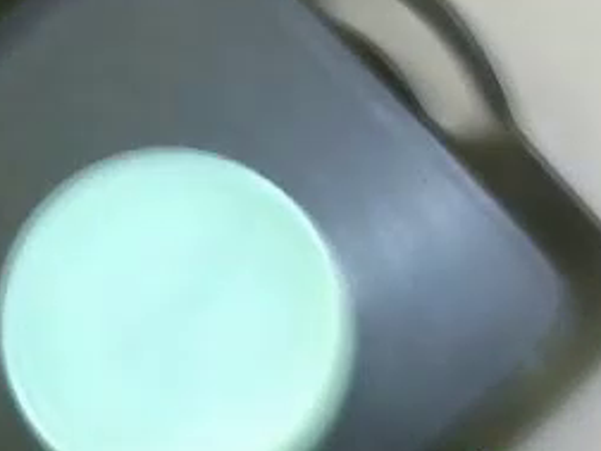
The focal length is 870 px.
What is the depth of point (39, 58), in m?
0.355
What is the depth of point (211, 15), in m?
0.346
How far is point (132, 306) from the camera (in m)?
0.288
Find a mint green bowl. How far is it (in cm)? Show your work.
Pixel: (175, 311)
Edges: (26, 421), (320, 237)
Span in pixels = sqrt((320 - 26)**2 + (421 - 237)**2) = 347 px
Real span ~ 11.4 cm
Depth = focal length * real span / span in pixels = 870 * 11.4 / 347 = 28.6 cm
